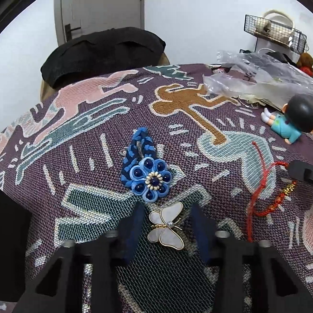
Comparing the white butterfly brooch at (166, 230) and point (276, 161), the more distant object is point (276, 161).
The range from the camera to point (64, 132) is 208 millimetres.
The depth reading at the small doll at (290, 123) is 163 millimetres.
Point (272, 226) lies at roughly 100 millimetres from the camera.
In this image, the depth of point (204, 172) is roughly 148 millimetres.
